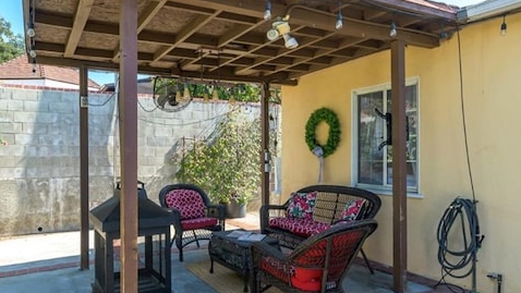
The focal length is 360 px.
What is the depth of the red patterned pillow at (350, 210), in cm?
444.1
